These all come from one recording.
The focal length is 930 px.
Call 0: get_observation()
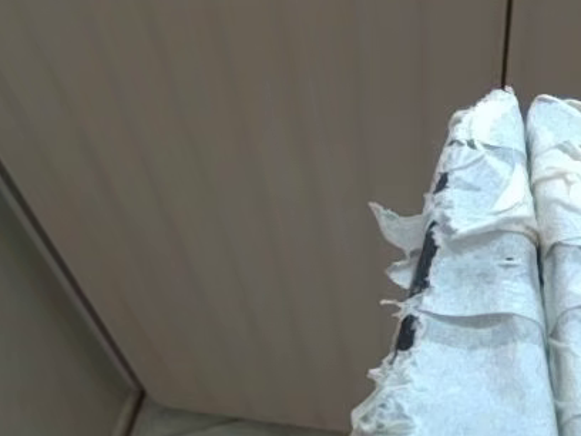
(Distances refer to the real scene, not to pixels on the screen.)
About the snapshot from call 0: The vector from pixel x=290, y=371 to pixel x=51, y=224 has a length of 13.2 inches.
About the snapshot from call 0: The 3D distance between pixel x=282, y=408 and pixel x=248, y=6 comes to 27.8 inches.
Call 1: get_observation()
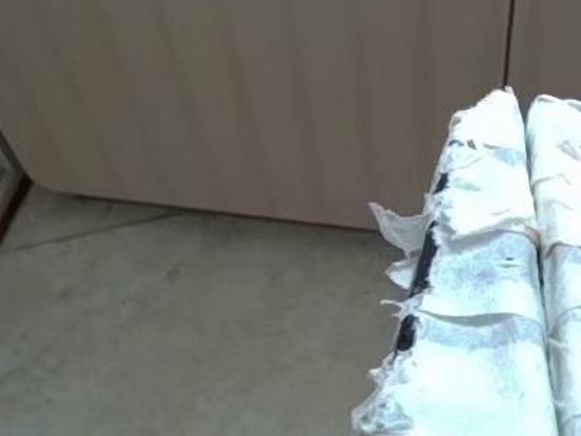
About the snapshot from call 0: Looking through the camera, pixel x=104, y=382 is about 48.2 inches away.
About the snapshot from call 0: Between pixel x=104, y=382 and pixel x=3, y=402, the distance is 9.3 inches.
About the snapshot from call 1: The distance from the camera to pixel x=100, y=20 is 26.9 inches.
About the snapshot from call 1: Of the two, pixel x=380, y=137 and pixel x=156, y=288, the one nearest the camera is pixel x=380, y=137.
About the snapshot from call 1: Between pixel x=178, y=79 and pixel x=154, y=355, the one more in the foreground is pixel x=178, y=79.
